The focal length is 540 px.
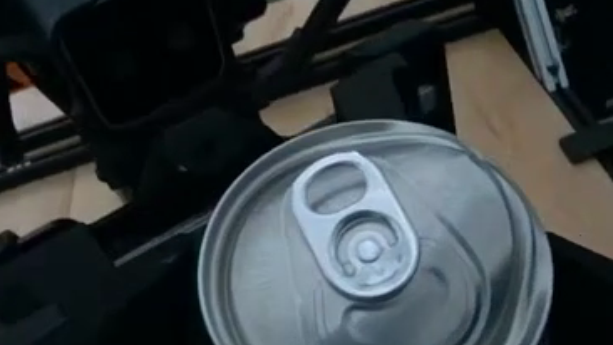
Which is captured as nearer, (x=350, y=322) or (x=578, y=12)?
(x=350, y=322)

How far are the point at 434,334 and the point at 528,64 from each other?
0.478m

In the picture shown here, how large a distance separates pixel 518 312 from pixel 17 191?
618 millimetres

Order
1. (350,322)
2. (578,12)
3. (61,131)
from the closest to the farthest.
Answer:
(350,322), (578,12), (61,131)

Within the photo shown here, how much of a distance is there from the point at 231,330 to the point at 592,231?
0.370m

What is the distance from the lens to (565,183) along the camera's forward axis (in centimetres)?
41.6

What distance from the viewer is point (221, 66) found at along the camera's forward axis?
0.170 metres

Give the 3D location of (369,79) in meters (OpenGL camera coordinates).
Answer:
(0.019, 0.028, -0.162)

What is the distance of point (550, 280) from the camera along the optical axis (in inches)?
3.39

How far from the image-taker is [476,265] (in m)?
0.087

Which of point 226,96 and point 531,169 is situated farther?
point 531,169

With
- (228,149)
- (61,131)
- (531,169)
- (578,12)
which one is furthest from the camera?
(61,131)

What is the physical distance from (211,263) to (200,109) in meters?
0.090

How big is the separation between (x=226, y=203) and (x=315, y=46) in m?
0.461

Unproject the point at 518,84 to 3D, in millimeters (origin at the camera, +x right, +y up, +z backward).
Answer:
(195, 81, -493)

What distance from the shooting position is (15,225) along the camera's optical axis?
22.03 inches

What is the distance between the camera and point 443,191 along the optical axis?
94mm

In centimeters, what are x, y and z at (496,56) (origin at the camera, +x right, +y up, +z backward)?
(18.6, 11.4, -52.4)

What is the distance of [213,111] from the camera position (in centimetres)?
17.2

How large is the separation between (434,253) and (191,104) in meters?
0.106

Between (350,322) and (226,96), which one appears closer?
(350,322)

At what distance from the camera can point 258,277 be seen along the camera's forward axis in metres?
0.090

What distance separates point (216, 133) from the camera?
168 mm
